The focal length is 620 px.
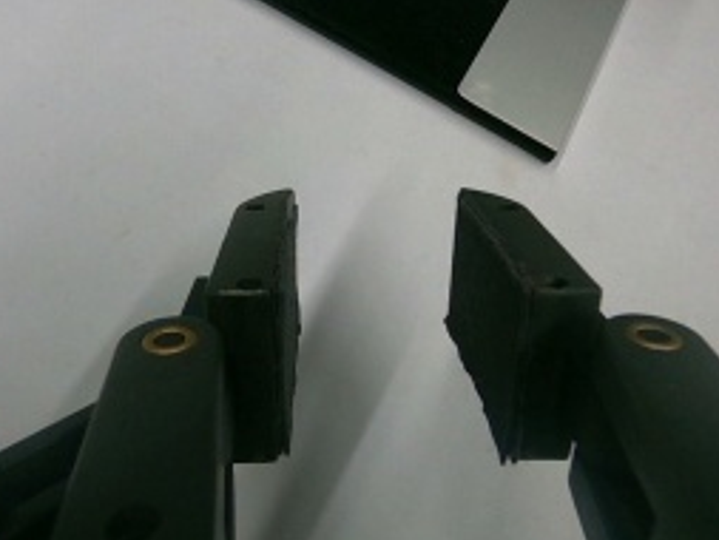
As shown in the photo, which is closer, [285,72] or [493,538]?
[493,538]

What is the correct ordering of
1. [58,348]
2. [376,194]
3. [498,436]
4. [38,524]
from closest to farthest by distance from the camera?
[38,524]
[498,436]
[58,348]
[376,194]

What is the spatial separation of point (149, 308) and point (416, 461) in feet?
0.200

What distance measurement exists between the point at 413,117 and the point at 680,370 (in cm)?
10.1

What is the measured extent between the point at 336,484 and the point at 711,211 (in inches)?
4.79

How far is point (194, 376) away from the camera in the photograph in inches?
2.73

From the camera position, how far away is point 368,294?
0.134 metres

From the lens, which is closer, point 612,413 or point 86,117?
point 612,413

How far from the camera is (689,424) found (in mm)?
62

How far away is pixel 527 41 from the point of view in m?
0.173

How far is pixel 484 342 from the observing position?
0.306 feet

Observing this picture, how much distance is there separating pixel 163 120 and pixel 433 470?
96mm

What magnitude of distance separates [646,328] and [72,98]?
4.90 inches

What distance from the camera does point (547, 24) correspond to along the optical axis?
0.581ft

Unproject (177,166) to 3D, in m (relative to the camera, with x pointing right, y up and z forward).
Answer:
(-0.040, 0.023, 0.135)

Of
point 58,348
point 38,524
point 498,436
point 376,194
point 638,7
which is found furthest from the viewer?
point 638,7

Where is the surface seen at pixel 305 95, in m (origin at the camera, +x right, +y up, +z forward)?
(-0.013, 0.043, 0.150)

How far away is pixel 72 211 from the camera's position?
0.412ft

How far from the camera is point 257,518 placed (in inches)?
4.38

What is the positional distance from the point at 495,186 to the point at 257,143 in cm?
5.9

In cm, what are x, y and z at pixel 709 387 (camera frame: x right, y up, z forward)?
(3.8, -1.3, 6.7)

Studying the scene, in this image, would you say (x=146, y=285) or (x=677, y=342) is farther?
(x=146, y=285)

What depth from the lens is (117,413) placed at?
0.064 metres
